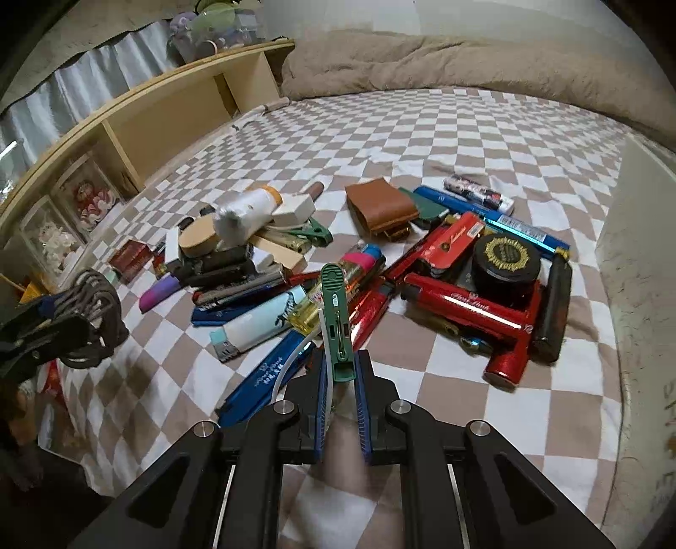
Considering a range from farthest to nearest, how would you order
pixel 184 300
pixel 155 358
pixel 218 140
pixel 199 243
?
pixel 218 140 → pixel 199 243 → pixel 184 300 → pixel 155 358

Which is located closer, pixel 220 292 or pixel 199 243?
pixel 220 292

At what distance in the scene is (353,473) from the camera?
10.7 centimetres

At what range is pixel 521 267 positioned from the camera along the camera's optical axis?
133 millimetres

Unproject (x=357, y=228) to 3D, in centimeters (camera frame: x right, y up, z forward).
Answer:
(1.6, 5.9, 23.9)

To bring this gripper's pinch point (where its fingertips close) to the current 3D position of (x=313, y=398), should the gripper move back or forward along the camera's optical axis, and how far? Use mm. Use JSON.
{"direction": "back", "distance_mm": 45}

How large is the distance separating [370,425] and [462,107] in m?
0.638

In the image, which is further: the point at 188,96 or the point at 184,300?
the point at 188,96

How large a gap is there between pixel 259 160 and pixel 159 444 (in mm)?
497

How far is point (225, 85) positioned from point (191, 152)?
56.8cm

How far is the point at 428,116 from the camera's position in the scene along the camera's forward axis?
42.4cm

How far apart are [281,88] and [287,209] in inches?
37.35

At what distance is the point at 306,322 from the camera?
0.164 meters

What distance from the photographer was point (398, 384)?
0.449 feet

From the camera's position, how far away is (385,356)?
0.151 metres

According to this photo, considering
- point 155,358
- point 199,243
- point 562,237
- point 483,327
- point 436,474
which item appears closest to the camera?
point 436,474

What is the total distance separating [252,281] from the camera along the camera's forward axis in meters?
0.198

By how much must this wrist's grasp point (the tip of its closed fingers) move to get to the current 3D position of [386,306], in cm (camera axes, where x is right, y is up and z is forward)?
(3.0, 2.6, 4.5)

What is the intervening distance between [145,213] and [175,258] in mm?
325

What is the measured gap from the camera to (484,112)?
1.311 ft

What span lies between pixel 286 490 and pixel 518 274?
0.587 ft

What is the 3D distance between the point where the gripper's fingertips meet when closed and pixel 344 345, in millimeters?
23

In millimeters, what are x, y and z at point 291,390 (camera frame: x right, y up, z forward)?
(-18, -37, 91)

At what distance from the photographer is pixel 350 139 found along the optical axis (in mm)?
424

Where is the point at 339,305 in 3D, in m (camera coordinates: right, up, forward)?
(-0.001, -0.006, 0.115)

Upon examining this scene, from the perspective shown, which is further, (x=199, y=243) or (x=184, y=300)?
(x=199, y=243)

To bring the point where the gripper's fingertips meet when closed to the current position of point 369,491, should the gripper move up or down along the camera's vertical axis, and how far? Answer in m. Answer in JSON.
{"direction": "down", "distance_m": 0.060}
